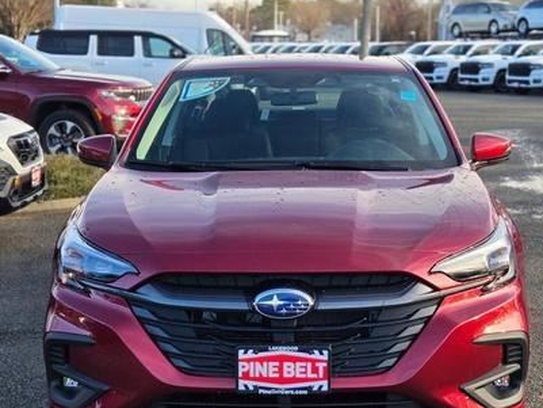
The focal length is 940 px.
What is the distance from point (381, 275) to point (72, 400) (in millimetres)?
1243

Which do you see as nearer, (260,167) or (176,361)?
(176,361)

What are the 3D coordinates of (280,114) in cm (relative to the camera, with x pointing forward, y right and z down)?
(488, 5, -46)

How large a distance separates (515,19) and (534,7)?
2493 mm

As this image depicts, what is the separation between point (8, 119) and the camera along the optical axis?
26.7 ft

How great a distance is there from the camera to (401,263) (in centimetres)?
334

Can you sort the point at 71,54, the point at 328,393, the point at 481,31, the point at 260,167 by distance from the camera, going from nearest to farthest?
the point at 328,393, the point at 260,167, the point at 71,54, the point at 481,31

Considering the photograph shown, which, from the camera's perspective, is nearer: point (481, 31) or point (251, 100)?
point (251, 100)

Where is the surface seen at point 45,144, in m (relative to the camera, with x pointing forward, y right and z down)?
(11.85, -2.82, -0.74)

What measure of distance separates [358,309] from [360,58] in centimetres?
256

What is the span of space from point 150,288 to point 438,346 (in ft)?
3.45

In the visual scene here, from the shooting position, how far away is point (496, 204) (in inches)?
164

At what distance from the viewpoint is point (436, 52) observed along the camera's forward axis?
37111mm

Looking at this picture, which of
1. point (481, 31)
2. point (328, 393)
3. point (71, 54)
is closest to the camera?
point (328, 393)

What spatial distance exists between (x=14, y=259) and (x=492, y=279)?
4.87 m

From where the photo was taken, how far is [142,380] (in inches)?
130

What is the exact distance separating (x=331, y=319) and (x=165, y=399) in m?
0.65

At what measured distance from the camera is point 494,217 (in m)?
3.83

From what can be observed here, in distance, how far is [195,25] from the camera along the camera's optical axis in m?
20.5

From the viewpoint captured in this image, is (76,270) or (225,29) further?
(225,29)

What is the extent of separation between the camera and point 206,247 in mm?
3424

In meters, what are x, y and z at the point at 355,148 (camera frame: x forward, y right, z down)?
(4.66, 0.42, -0.28)

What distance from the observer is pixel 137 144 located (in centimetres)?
482
